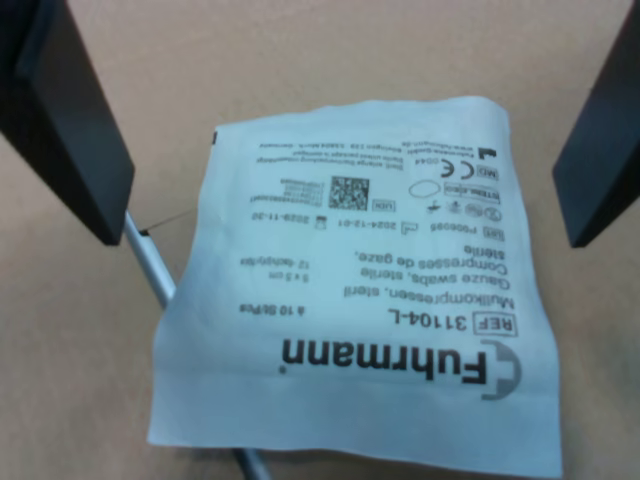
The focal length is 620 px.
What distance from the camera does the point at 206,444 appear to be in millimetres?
109

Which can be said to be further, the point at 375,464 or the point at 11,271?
the point at 11,271

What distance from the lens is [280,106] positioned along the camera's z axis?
20.1 cm

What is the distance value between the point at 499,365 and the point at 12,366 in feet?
0.34

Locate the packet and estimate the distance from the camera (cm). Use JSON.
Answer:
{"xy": [370, 301], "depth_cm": 11.4}

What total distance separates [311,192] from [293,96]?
0.08m

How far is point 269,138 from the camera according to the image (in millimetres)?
142

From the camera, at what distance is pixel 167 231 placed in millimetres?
165

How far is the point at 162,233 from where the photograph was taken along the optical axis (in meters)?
0.16

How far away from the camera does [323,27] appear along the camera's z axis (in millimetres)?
233

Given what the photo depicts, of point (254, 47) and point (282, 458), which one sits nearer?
point (282, 458)

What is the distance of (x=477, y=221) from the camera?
0.13 m

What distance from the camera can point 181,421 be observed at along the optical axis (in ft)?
0.36

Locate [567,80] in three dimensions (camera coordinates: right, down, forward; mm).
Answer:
(80, -52, 204)

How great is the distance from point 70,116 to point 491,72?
156mm

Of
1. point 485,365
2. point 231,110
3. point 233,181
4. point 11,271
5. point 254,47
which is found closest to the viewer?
point 485,365

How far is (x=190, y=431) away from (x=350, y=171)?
6.2cm

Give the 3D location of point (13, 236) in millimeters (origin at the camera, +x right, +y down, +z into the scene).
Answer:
(-82, -1, 165)
